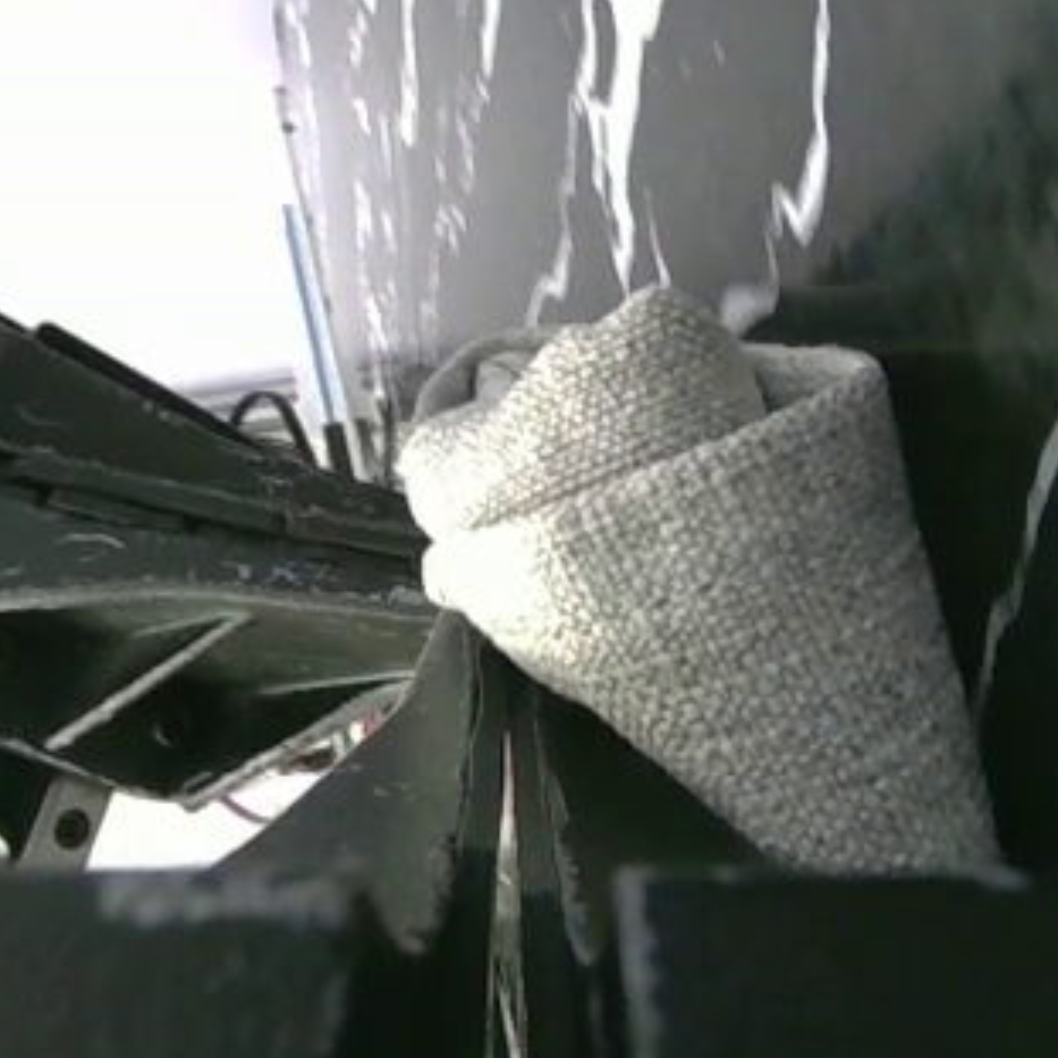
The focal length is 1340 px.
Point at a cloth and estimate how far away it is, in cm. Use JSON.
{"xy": [658, 505], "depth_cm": 9.3}
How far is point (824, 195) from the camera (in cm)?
10.1
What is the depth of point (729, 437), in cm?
9.4
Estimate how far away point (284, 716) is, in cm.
19.2
